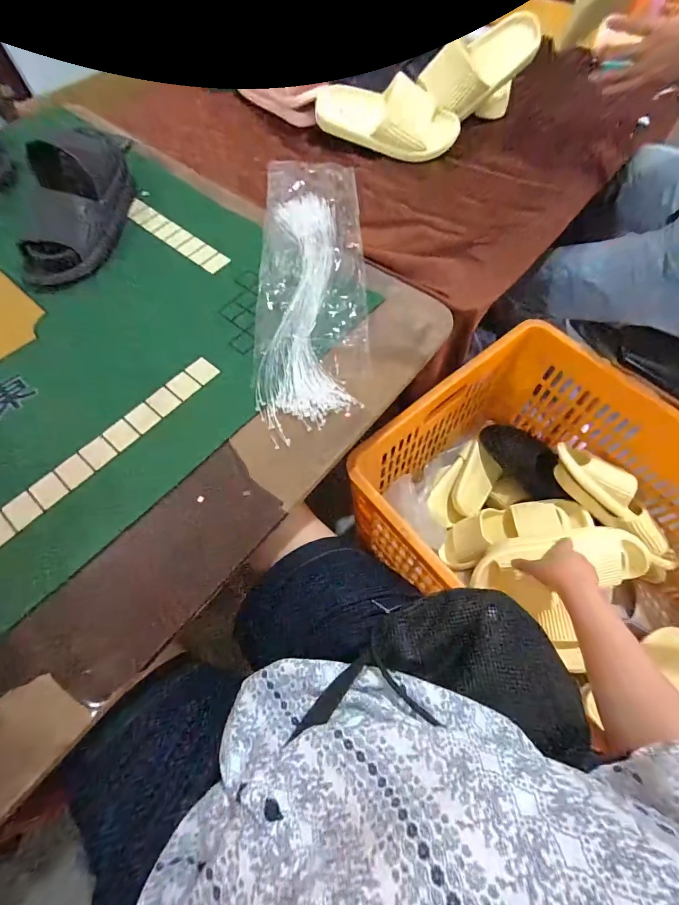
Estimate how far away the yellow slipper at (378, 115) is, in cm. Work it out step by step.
Opposite edges: (322, 87), (457, 139)
True size across the view ≈ 26.8 cm
Size in pixels = √((457 − 322)² + (139 − 87)²) = 145 px
Focal length ≈ 380 px
Depth = focal length × true size / size in pixels = 380 × 26.8 / 145 = 70.2 cm
